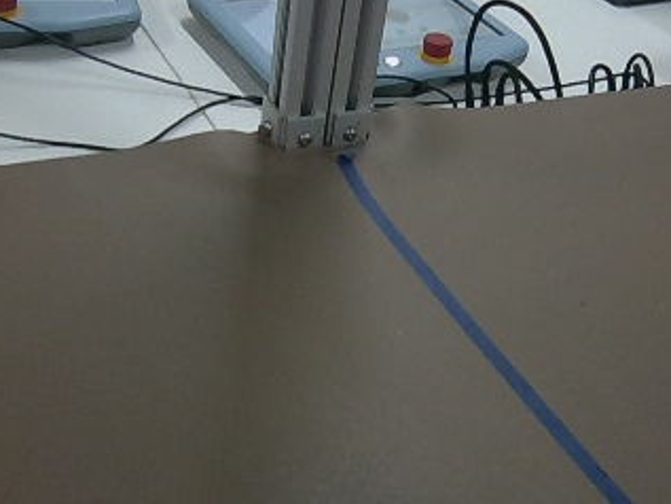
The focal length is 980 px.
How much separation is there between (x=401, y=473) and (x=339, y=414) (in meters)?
0.042

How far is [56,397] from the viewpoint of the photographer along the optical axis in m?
0.445

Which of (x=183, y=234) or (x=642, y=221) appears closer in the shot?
(x=183, y=234)

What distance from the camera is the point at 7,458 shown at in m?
0.415

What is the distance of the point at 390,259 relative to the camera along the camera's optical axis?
0.555 metres

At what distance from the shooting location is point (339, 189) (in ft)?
1.984

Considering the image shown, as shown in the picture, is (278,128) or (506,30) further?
(506,30)

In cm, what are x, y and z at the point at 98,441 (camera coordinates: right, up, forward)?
(-10.0, -8.0, 42.8)

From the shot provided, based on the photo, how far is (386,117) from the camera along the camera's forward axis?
0.685 metres

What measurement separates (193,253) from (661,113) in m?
0.407

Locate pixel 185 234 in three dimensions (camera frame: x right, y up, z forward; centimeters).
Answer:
(-8.3, 1.0, 55.1)

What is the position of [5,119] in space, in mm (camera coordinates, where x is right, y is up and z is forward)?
(-263, 106, 806)

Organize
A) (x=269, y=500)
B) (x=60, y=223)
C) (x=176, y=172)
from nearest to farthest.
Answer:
(x=269, y=500) → (x=60, y=223) → (x=176, y=172)

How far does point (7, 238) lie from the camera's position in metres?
0.530

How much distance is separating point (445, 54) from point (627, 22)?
13.65 inches

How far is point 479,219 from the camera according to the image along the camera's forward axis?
0.600 m

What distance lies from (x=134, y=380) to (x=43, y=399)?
0.130 feet

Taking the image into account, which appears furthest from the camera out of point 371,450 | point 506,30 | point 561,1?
point 561,1

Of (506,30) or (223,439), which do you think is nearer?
(223,439)

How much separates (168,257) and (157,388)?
9.7 cm

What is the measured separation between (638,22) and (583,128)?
52.3 cm

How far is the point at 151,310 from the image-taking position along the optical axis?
1.634ft

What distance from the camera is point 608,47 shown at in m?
1.092
